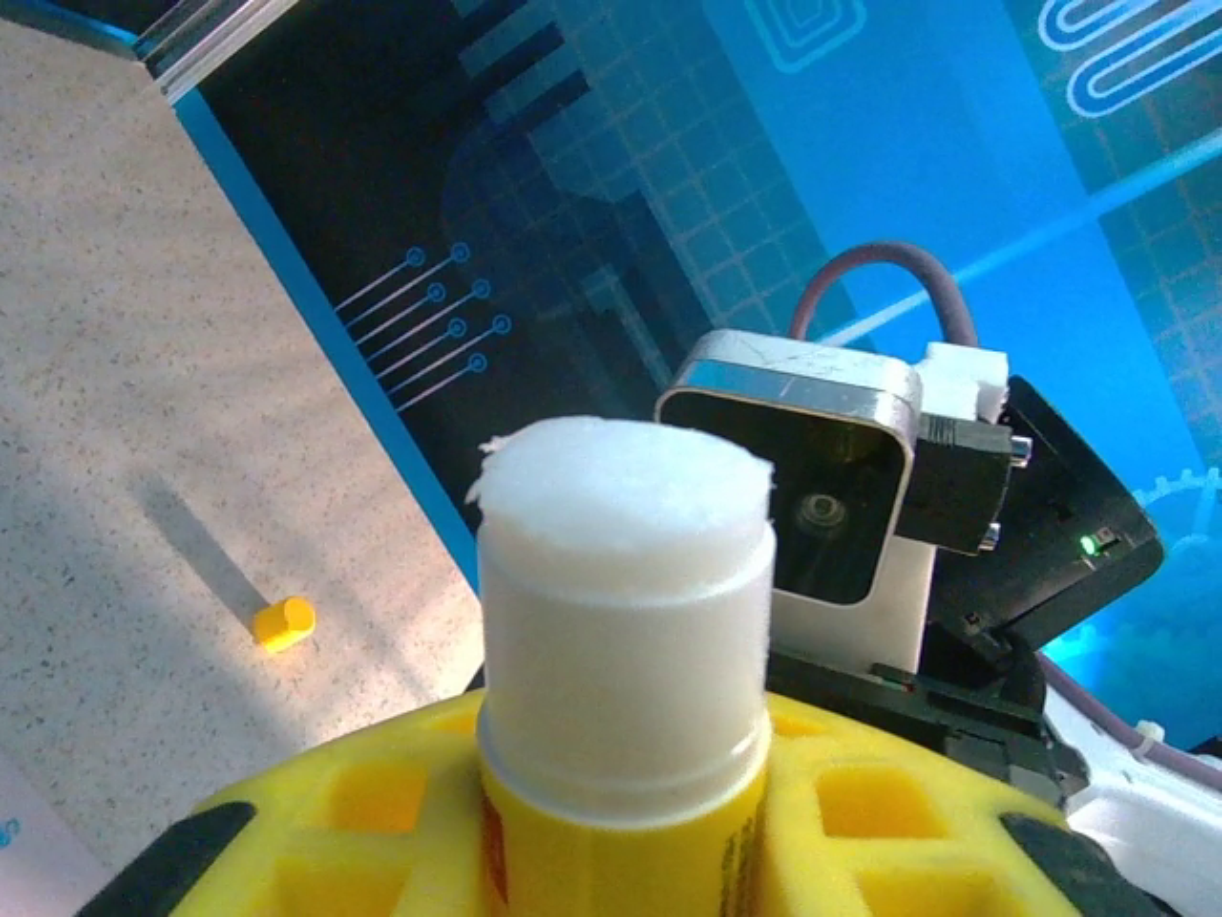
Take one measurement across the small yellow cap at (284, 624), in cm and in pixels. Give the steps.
True span ~ 2.7 cm
Opposite edges: (274, 604), (295, 645)
Apparent span = sqrt((295 - 274)**2 + (645 - 604)**2) = 46 px
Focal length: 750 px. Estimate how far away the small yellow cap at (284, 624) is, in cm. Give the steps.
Distance = focal length * true span / apparent span = 750 * 2.7 / 46 = 44.0 cm
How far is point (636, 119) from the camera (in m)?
0.62
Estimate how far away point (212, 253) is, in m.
0.56
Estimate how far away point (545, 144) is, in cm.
63.6
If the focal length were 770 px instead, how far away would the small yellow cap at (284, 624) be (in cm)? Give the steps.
Distance = focal length * true span / apparent span = 770 * 2.7 / 46 = 45.2 cm
